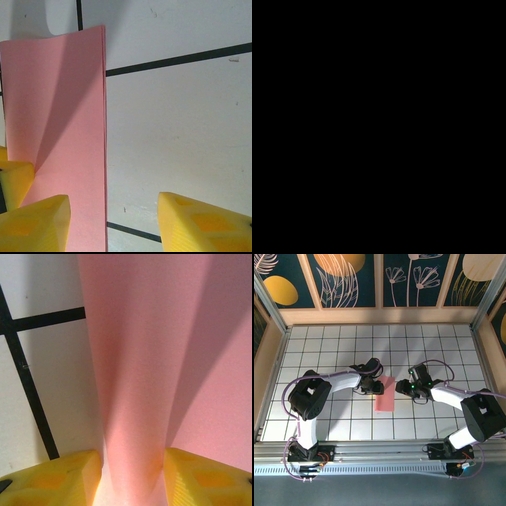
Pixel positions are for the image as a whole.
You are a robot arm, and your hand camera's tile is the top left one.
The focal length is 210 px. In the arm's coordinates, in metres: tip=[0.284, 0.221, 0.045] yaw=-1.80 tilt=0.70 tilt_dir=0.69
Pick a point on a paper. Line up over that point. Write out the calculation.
Paper: pixel (61, 105)
Going straight down, the gripper lands at: (145, 182)
Offset right in the picture ≈ -0.065 m
Offset up in the picture ≈ 0.047 m
Picture right, in the arm's axes = (cos(yaw), sin(yaw)) = (cos(-1.80), sin(-1.80)) = (-0.227, -0.974)
Picture up, in the arm's axes = (-sin(yaw), cos(yaw)) = (0.974, -0.227)
Move = offset right · picture right + offset up · picture up = -0.065 · (-0.227, -0.974) + 0.047 · (0.974, -0.227) = (0.061, 0.053) m
Target = tip + move = (0.284, 0.221) + (0.061, 0.053) = (0.345, 0.274) m
Distance to move = √(0.061² + 0.053²) = 0.081 m
Already lined up (within 0.02 m)? 0.081 ≥ 0.02, so no
